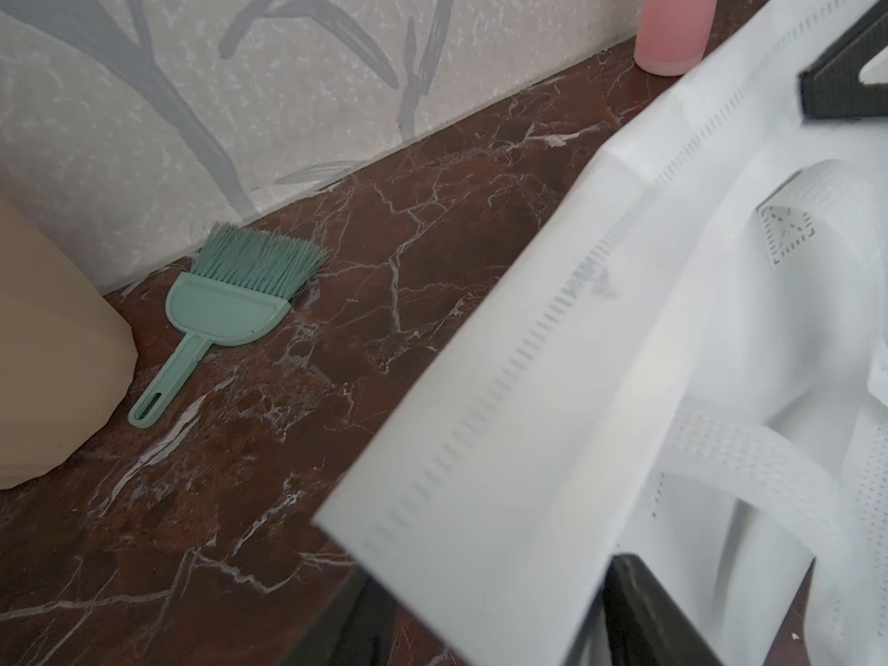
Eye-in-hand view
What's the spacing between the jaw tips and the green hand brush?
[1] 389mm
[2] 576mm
[1]
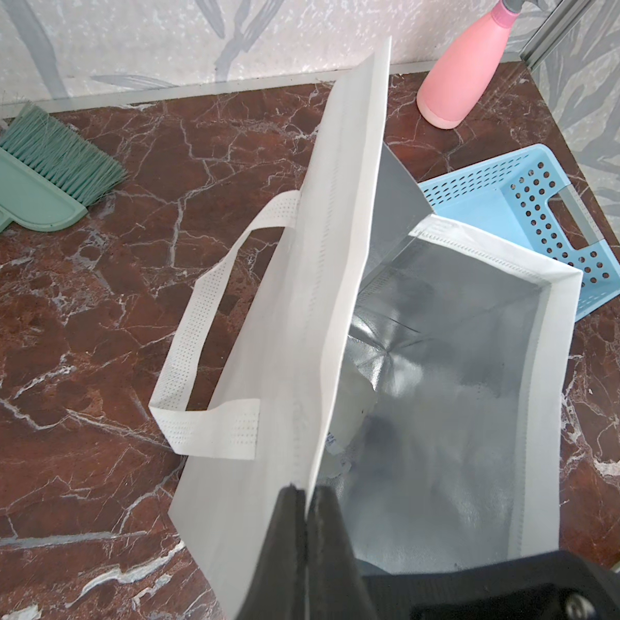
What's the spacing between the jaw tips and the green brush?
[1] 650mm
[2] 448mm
[2]
